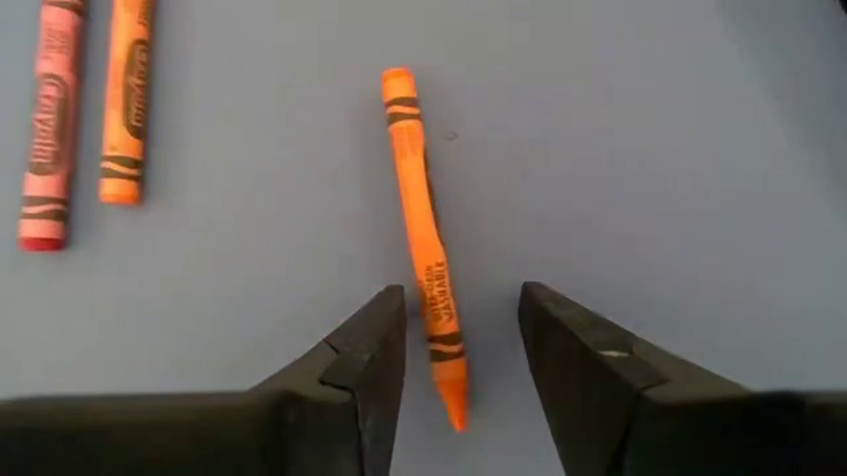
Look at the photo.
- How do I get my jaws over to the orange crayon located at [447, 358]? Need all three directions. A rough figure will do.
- 0 centimeters left, 1 centimeter down, 1 centimeter back
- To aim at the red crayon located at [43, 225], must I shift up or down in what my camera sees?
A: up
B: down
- A
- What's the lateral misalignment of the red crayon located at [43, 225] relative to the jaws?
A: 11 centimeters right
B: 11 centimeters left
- B
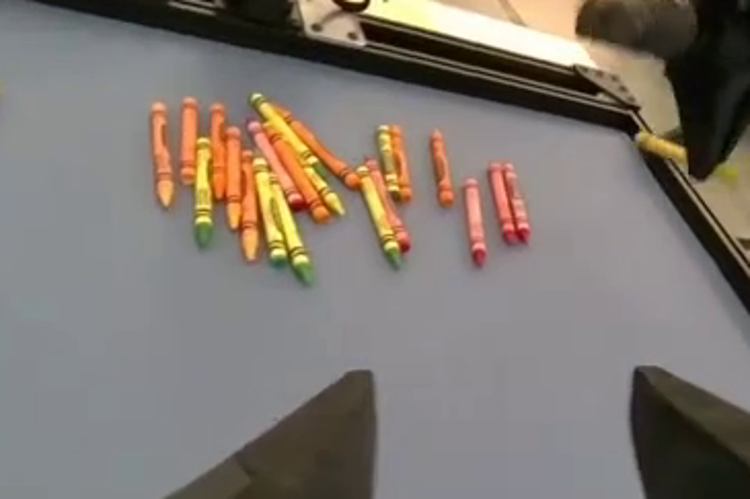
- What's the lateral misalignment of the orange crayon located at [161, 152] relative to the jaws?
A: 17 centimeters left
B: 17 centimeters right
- A
